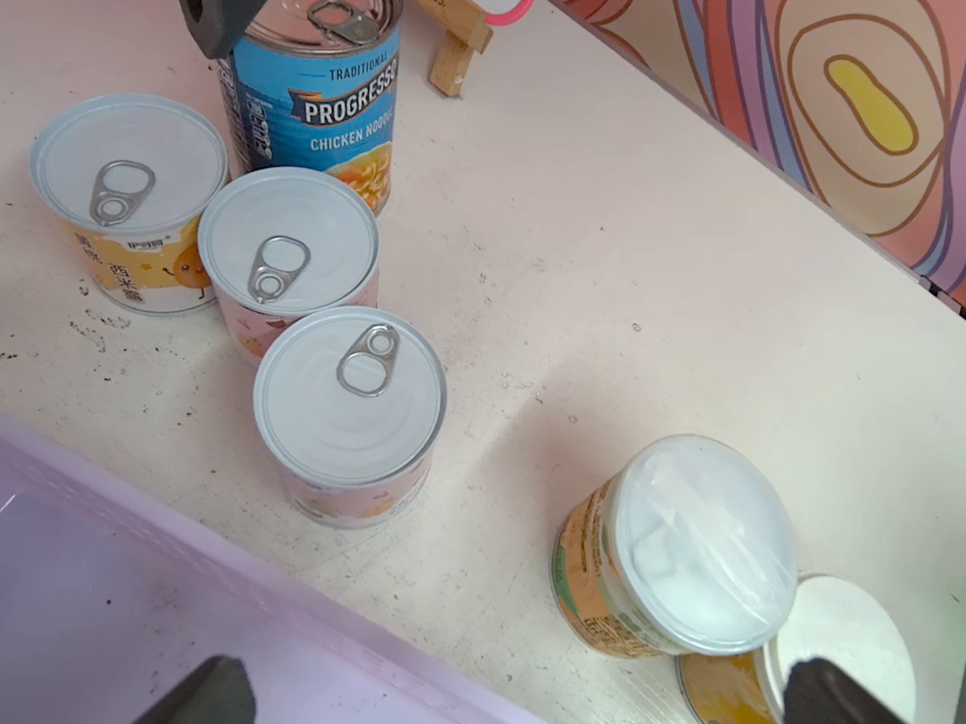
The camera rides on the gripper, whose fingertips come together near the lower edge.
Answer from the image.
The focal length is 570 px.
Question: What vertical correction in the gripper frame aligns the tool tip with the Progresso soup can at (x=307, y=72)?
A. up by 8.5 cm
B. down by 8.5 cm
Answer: A

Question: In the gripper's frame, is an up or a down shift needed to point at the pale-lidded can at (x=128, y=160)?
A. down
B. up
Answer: B

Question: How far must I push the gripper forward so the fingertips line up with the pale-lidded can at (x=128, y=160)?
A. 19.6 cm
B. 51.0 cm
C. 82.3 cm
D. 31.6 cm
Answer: A

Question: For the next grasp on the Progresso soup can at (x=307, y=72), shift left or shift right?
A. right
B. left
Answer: B

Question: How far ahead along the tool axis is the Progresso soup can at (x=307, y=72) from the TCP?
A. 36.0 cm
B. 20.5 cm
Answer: B

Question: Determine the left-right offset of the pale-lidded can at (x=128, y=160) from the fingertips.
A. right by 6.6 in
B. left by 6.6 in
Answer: B

